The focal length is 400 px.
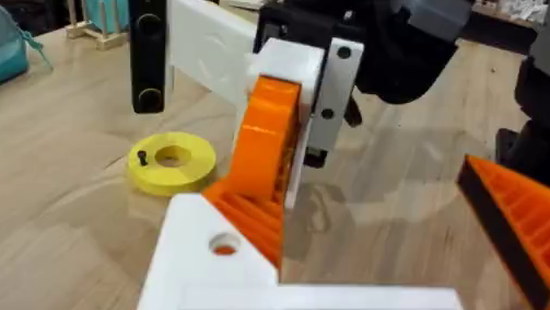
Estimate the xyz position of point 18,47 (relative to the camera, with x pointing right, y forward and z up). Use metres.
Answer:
(-0.347, 0.535, 0.145)

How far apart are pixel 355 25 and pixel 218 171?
0.801 ft

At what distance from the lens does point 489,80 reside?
710 millimetres

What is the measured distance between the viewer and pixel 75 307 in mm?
292

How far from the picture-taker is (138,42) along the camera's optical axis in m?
0.305

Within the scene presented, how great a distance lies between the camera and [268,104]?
0.547 feet

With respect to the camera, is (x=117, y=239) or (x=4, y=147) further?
(x=4, y=147)

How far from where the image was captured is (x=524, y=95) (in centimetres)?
41.1

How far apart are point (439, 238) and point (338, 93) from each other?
0.228 meters

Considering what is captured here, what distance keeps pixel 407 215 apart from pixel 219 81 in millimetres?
244

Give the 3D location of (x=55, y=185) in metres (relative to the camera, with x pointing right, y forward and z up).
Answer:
(-0.212, 0.386, -0.030)

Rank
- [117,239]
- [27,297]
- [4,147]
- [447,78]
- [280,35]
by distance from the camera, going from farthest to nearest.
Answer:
[447,78] > [4,147] > [117,239] > [27,297] > [280,35]

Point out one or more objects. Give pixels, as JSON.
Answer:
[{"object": "yellow ring", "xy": [172, 160]}]

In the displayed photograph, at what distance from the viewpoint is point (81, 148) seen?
1.421 ft

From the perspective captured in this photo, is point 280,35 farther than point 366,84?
No

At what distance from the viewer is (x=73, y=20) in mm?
676

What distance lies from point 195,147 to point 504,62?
0.673m

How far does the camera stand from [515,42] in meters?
1.520
